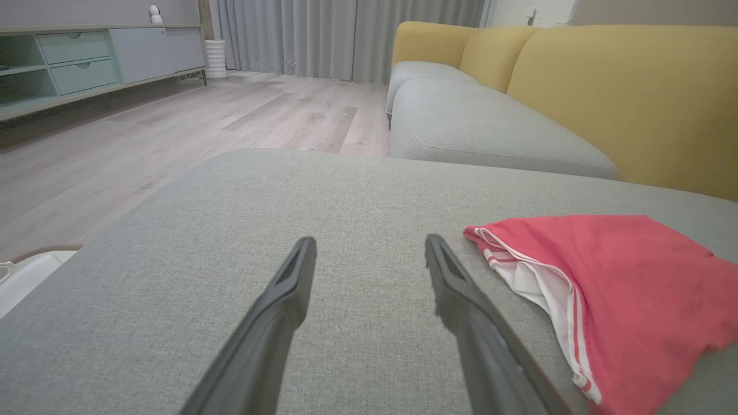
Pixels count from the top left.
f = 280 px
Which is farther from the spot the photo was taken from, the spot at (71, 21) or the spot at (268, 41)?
spot at (268, 41)
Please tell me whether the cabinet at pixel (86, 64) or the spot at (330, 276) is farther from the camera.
cabinet at pixel (86, 64)
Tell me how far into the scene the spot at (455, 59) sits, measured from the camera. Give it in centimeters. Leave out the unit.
260
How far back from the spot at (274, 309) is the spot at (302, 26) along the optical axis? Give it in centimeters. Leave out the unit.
326
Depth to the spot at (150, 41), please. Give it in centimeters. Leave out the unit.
195
